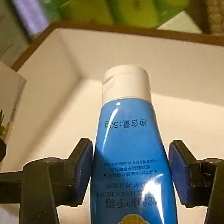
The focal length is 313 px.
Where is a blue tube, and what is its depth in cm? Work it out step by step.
Pixel: (131, 151)
Edge pixels: (94, 153), (164, 148)
Apparent span = sqrt((164 - 94)^2 + (153 - 148)^2) = 70 px
True span: about 3.1 cm
Depth = focal length * true span / apparent span = 313 * 3.1 / 70 = 13.9 cm
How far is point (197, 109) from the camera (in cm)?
40.4
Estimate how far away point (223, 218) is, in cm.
6.4
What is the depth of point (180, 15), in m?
0.56
